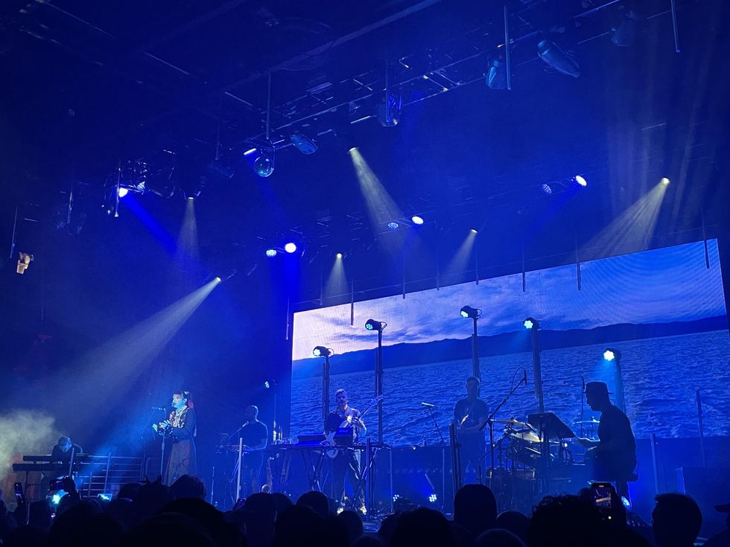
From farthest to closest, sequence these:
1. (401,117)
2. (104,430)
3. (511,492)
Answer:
(104,430) > (401,117) > (511,492)

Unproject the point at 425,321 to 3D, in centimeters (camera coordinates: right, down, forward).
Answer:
(114, 91, 1281)

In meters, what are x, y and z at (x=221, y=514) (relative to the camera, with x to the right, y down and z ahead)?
(-0.29, 0.49, 1.38)

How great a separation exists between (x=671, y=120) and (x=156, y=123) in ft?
24.3

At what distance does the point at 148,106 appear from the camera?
32.2ft

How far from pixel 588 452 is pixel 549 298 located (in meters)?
5.22

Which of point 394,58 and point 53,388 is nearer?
point 394,58

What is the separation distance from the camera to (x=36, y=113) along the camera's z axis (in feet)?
32.0

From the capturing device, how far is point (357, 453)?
424 inches

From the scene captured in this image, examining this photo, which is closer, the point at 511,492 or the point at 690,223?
the point at 511,492

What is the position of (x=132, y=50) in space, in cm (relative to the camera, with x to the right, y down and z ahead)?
(-290, -278, 848)

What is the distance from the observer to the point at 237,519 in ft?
10.7

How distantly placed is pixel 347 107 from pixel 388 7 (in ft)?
6.50

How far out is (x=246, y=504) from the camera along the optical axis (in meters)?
3.46

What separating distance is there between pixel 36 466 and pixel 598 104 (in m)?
9.44

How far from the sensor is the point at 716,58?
8.26 meters

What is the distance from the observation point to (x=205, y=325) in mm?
13922

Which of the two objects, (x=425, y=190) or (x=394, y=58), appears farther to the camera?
(x=425, y=190)

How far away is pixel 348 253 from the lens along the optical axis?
1389 centimetres

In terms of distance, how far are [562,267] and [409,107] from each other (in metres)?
3.89

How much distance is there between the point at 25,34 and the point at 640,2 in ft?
23.2

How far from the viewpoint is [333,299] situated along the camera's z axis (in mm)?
14281

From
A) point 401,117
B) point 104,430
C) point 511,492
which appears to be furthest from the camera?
point 104,430
